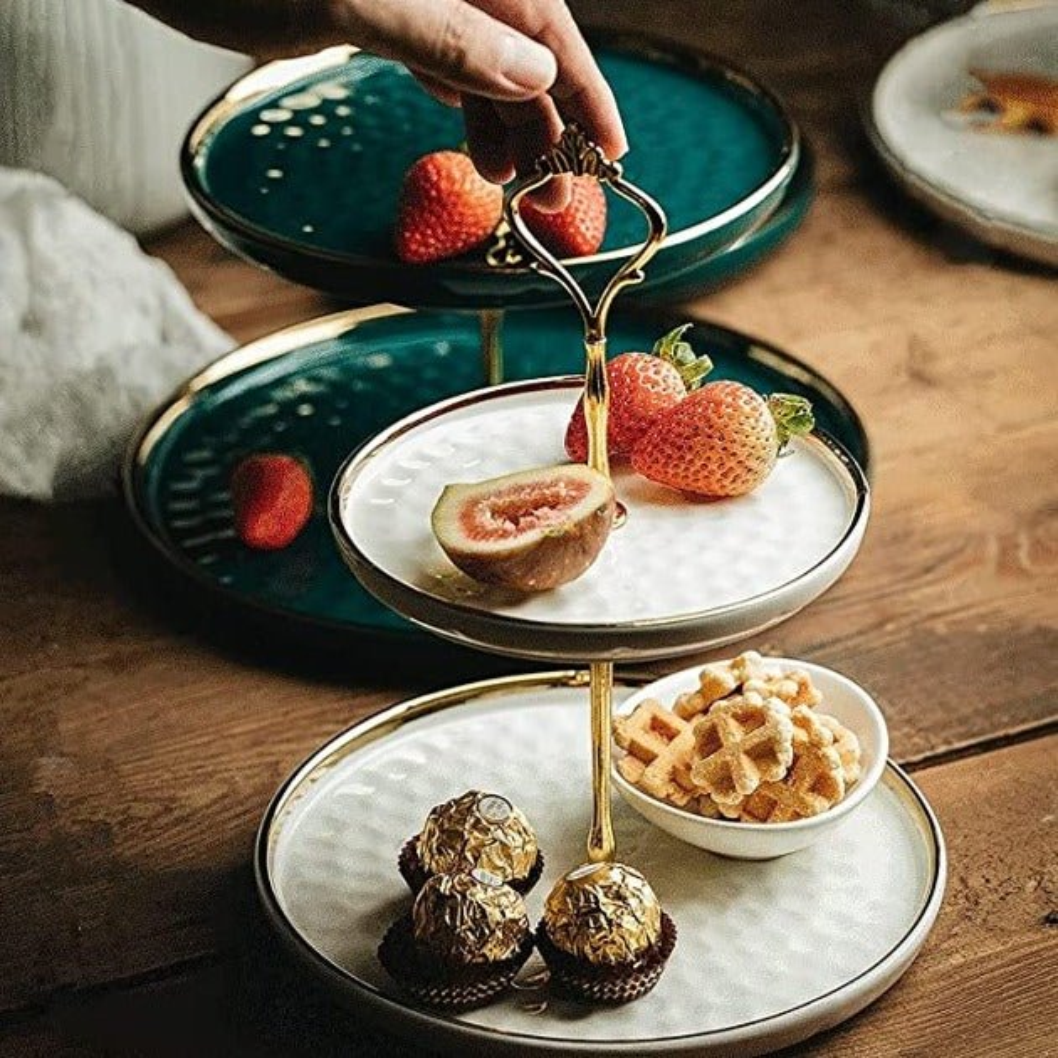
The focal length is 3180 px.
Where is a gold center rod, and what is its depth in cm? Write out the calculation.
Pixel: (598, 395)
Endpoints: (578, 128), (608, 858)
Apparent size = sqrt((608 - 578)**2 + (858 - 128)**2) = 731 px
Real size ~ 20.4 cm
Depth = focal length * real size / apparent size = 3180 * 20.4 / 731 = 88.7 cm
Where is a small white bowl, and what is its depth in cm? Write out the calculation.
Pixel: (768, 833)
Endpoints: (640, 813), (885, 733)
Apparent size = sqrt((885 - 640)**2 + (813 - 733)**2) = 258 px
Real size ~ 7.9 cm
Depth = focal length * real size / apparent size = 3180 * 7.9 / 258 = 97.4 cm
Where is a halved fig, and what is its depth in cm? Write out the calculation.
Pixel: (526, 526)
Endpoints: (437, 538), (613, 513)
Apparent size = sqrt((613 - 437)**2 + (538 - 513)**2) = 178 px
Real size ~ 4.9 cm
Depth = focal length * real size / apparent size = 3180 * 4.9 / 178 = 87.5 cm
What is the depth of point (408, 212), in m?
1.162
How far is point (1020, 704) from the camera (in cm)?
111.9
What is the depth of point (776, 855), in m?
0.986
